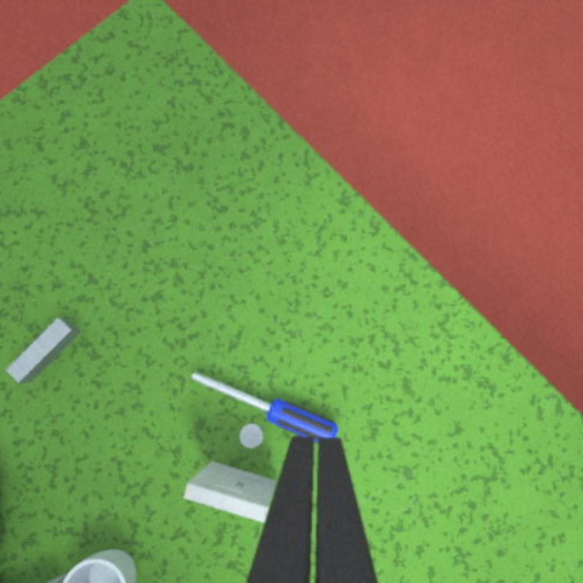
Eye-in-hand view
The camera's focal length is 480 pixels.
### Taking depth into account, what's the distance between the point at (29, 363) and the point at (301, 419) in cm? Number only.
22.7

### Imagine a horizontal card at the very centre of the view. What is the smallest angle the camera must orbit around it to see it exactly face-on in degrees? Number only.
10

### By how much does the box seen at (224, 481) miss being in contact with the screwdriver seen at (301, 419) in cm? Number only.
4.2

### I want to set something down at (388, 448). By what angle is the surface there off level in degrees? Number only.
0

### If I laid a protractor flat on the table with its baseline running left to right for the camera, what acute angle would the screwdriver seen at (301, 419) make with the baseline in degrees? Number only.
23

